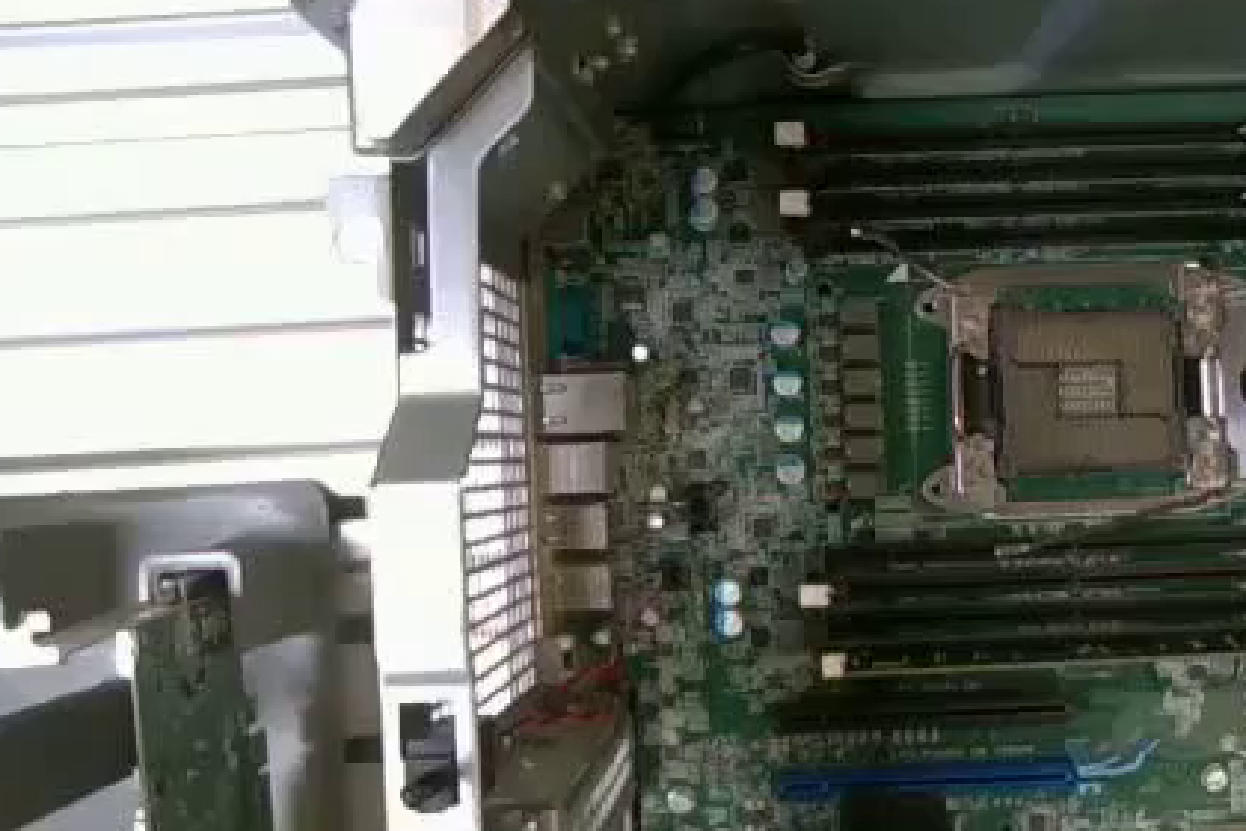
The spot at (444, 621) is 16.7 centimetres above the table.
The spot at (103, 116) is 0.0 centimetres above the table.
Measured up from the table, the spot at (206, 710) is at 5.7 centimetres.
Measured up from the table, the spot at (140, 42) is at 0.0 centimetres.
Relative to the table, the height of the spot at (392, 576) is 16.8 centimetres.
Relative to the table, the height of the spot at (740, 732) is 1.6 centimetres.
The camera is 37.1 centimetres above the table.
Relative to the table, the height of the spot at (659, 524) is 2.4 centimetres.
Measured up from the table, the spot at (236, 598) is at 4.1 centimetres.
